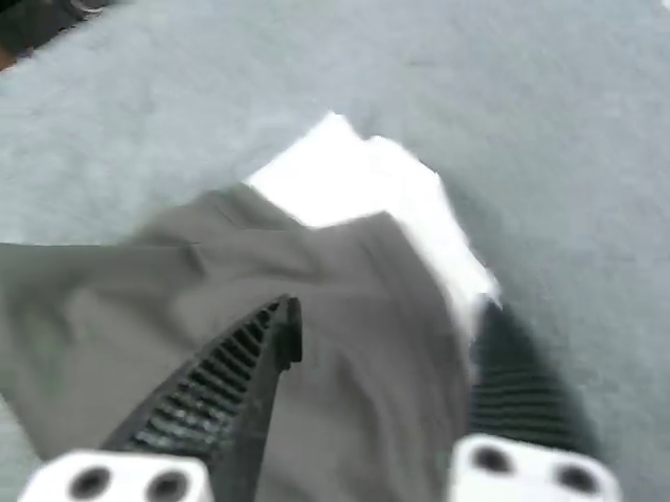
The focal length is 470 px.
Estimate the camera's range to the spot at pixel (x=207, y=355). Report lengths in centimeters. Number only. 10.6
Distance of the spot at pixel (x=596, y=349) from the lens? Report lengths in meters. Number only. 0.234
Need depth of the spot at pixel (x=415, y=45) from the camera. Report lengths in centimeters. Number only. 30.2
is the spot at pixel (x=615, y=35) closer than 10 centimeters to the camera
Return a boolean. False
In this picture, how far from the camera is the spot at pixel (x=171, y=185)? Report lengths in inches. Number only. 11.3
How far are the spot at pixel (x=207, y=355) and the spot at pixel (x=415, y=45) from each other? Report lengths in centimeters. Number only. 26.1
